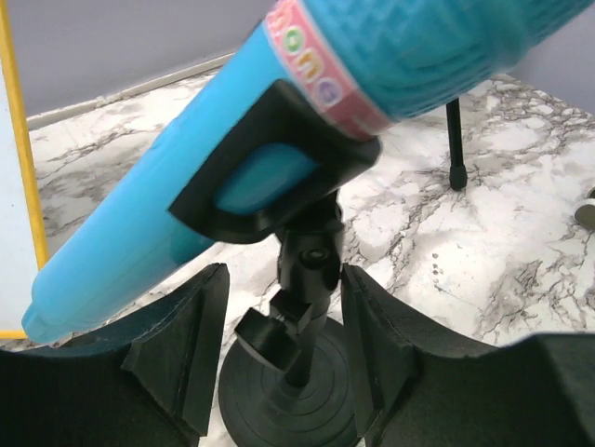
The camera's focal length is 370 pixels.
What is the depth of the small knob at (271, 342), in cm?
15.7
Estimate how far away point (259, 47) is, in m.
0.074
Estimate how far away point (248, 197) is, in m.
0.091
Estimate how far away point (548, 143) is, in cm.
46.2
